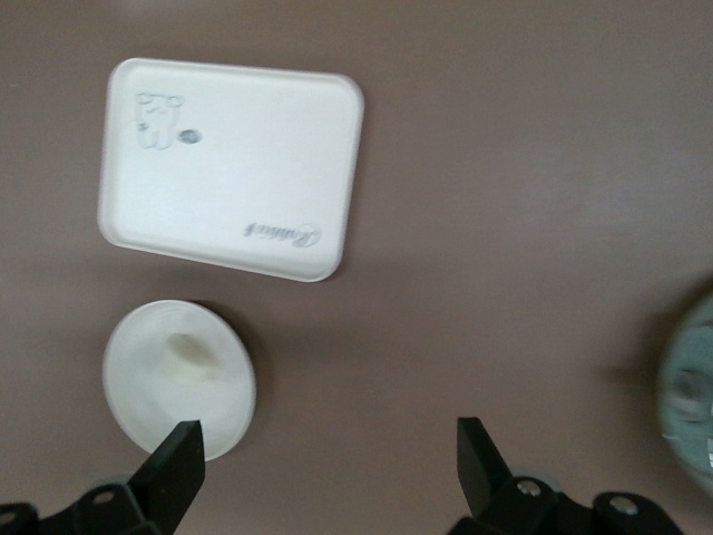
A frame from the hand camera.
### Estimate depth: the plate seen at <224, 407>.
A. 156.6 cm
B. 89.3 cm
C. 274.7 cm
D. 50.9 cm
D. 50.9 cm

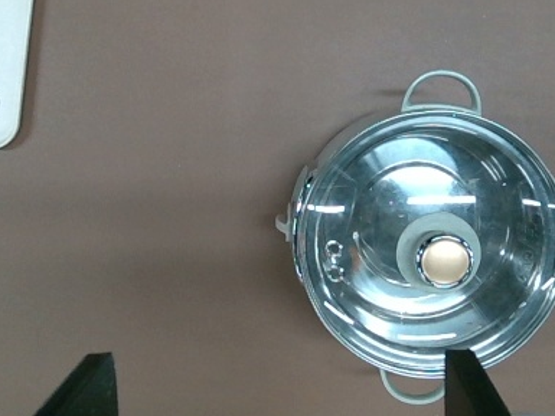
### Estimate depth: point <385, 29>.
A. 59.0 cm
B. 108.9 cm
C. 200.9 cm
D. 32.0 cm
A. 59.0 cm

